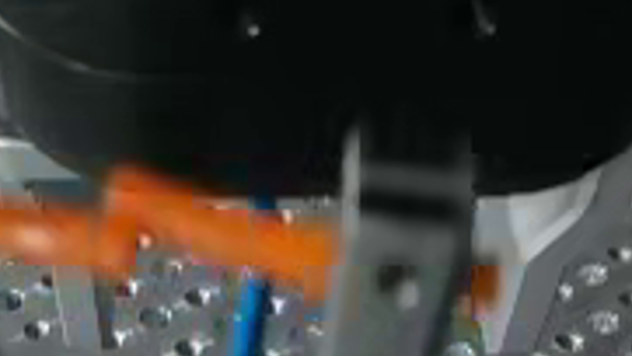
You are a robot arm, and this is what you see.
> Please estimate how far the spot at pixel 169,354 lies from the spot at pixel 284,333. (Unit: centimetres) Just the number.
3.1
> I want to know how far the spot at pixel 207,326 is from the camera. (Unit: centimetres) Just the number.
27.7
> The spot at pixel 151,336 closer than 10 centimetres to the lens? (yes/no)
No
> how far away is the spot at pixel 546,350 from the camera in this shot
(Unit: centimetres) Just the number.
28.5
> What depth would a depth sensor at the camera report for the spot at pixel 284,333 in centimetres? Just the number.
27.8
